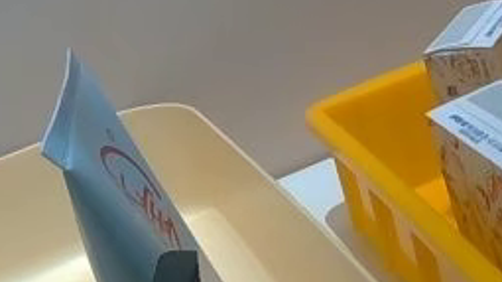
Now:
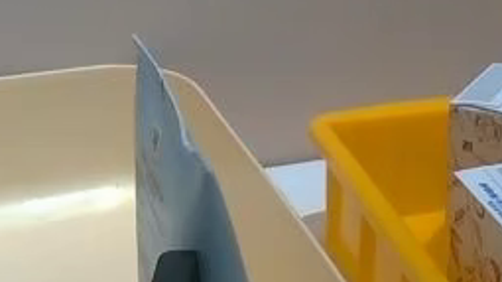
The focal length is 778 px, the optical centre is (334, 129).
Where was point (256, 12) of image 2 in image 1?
[237, 27]
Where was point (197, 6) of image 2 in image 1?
[180, 37]
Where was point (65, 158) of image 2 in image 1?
hidden
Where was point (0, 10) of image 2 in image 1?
out of view
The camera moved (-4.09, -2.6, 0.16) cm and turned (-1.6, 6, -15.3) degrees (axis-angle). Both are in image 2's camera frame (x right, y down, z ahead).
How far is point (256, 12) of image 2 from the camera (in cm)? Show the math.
Same point in image 1: (237, 27)
Lens distortion: small
Corrected for the turn = (237, 27) rotated by (1.6, -6, 15.3) degrees = (187, -30)
Shift in x = 187 - 256 = -69 px
Pixels from centre = 187 - 334 = -147 px
Depth = (focal length * move right - pixels from centre * move ahead) / shift = (778 * (-4.09) - (-147) * 0.16) / (-69) = (-3182.02 - (-23.52)) / (-69) = -3158.5 / (-69) = 45.8 cm
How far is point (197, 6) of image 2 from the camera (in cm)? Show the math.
Same point in image 1: (180, 37)
Lens distortion: small
Corrected for the turn = (180, 37) rotated by (1.6, -6, 15.3) degrees = (127, -37)
Shift in x = 127 - 197 = -70 px
Pixels from centre = 127 - 334 = -207 px
Depth = (focal length * move right - pixels from centre * move ahead) / shift = (778 * (-4.09) - (-207) * 0.16) / (-70) = (-3182.02 - (-33.12)) / (-70) = -3148.9 / (-70) = 45.0 cm
